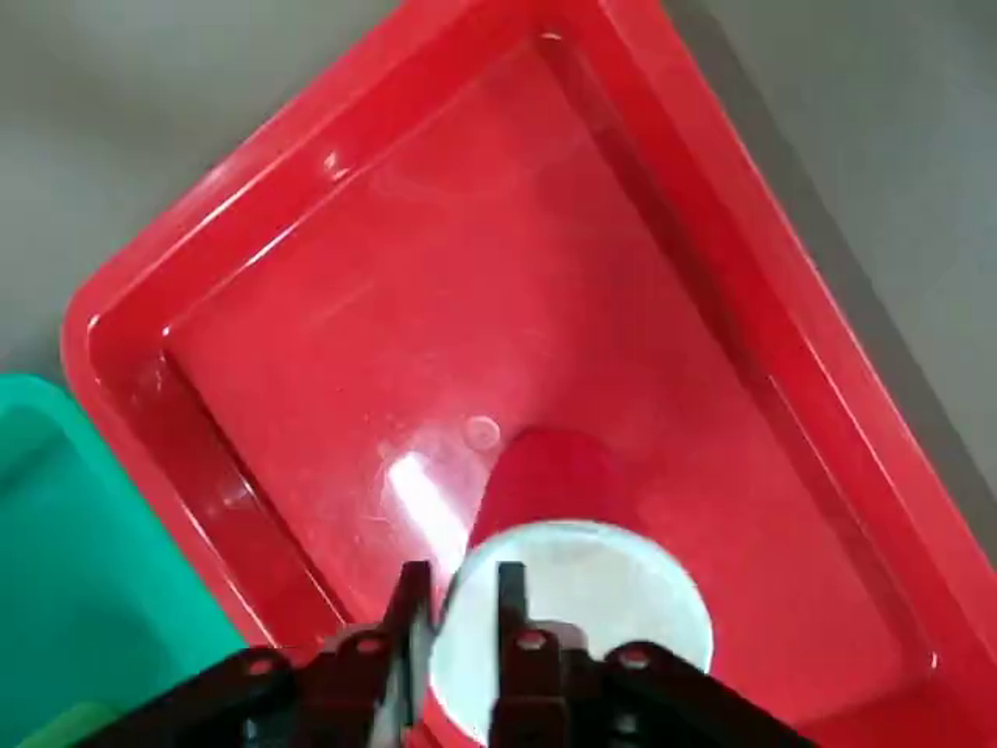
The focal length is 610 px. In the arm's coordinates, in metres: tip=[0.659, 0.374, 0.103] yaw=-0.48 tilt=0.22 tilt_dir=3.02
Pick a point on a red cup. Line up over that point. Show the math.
Red cup: pixel (553, 546)
Going straight down, the gripper lands at: (467, 587)
Gap right in the image ≈ 0.022 m
Gap up in the image ≈ 0.014 m
Image right, in the arm's axes = (cos(yaw), sin(yaw)) = (cos(-0.48), sin(-0.48)) = (0.887, -0.462)
Image up, in the arm's axes = (-sin(yaw), cos(yaw)) = (0.462, 0.887)
Move = gap right * image right + gap up * image up = 0.022 * (0.887, -0.462) + 0.014 * (0.462, 0.887) = (0.026, 0.002) m
New position = tip + move = (0.659, 0.374) + (0.026, 0.002) = (0.685, 0.376) m
Distance to move = sqrt(0.026^2 + 0.002^2) = 0.026 m
Already lined up (within 0.02 m)? 0.026 >= 0.02, so no
